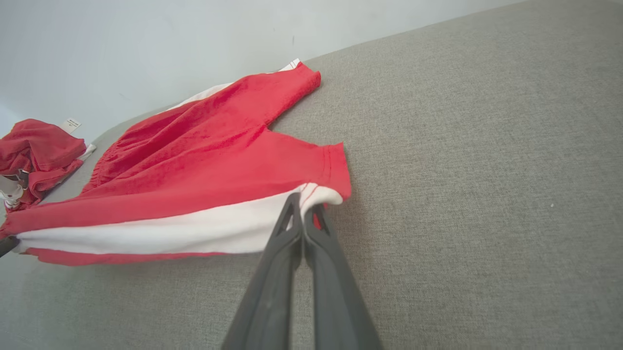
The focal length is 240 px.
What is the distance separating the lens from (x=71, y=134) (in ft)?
1.524

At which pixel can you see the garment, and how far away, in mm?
(219, 160), 252 mm

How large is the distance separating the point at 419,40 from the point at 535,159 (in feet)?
0.782

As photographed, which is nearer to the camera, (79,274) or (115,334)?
(115,334)

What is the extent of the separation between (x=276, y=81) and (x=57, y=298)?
37.1 cm

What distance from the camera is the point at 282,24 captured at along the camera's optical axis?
521 millimetres

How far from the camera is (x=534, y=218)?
13.9 centimetres

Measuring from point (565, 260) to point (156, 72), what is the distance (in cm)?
86.0

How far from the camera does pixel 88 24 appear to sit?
57.2 cm

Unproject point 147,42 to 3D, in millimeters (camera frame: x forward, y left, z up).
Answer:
(589, 422, 384)

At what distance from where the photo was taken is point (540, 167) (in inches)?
6.11

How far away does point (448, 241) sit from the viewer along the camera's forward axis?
0.486ft

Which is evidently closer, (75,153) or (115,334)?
(115,334)

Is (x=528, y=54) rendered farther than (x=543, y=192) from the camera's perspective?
Yes

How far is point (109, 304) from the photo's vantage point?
0.708 feet

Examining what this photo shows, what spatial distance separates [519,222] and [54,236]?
34.5 cm

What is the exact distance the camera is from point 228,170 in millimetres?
233

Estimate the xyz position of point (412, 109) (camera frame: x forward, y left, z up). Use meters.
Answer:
(0.226, -0.096, 0.080)
